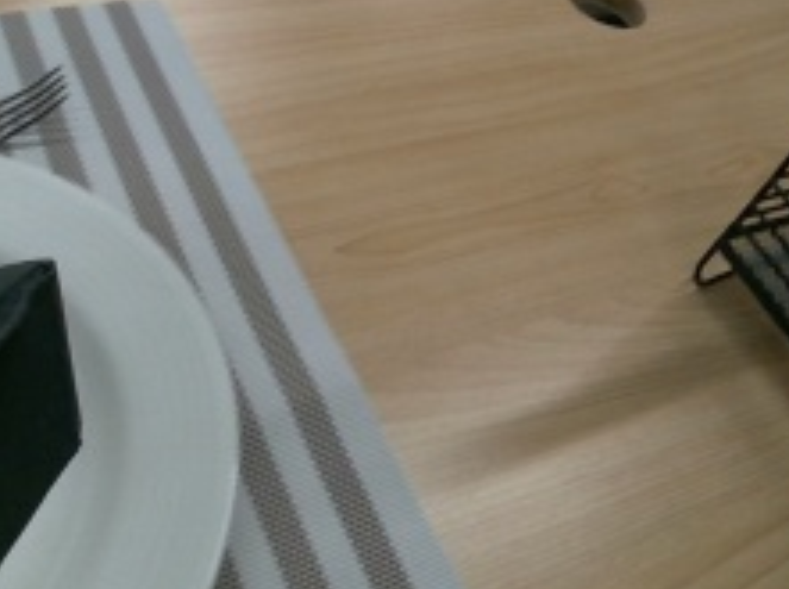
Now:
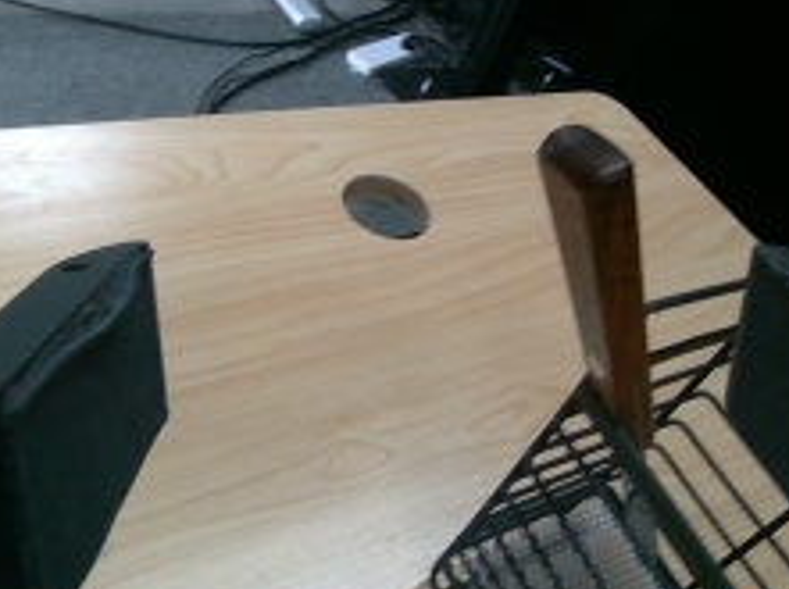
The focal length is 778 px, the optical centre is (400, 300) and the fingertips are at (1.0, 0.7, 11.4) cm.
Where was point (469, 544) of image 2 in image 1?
[735, 237]
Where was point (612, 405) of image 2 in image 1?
out of view
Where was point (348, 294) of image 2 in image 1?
[586, 69]
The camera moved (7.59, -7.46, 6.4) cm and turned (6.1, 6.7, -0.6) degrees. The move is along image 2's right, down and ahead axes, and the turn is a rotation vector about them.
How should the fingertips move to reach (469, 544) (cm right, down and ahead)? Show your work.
Same point in image 1: (735, 237)
Lens distortion: small
With the camera's turn undone = (735, 237) rotated by (-6.1, -6.7, 0.6) degrees = (631, 324)
Shift in y = 324 - 544 = -220 px
Pixels from centre = 324 - 300 = 24 px
Depth = (focal length × move down - pixels from centre × move ahead) / shift = (778 × (-7.46) - 24 × 6.4) / (-220) = (-5803.88 - 153.6) / (-220) = -5957.48 / (-220) = 27.1 cm
Right of the camera = (x - centre x) × depth / focal length = (469 - 400) × 27.1 / 778 = 2.4 cm
Down from the camera = (y - centre y) × depth / focal length = (544 - 300) × 27.1 / 778 = 8.5 cm
Offset = (right, down, depth) - fingertips = (2.4, 8.5, 27.1) - (1.0, 0.7, 11.4) = (1.4, 7.8, 15.7) cm
Is that point where the fingertips would close? no
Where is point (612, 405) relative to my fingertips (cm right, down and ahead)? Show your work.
Same point in image 1: out of view, so can't triangulate
Depth by eye ≈ 17.6 cm
Right of the camera = (x - centre x) × depth / focal length = (612 - 400) × 17.6 / 778 = 4.8 cm
Down from the camera = (y - centre y) × depth / focal length = (405 - 300) × 17.6 / 778 = 2.4 cm
Offset = (right, down, depth) - fingertips = (4.8, 2.4, 17.6) - (1.0, 0.7, 11.4) = (3.8, 1.7, 6.2) cm
Is that point where the fingertips would close? no
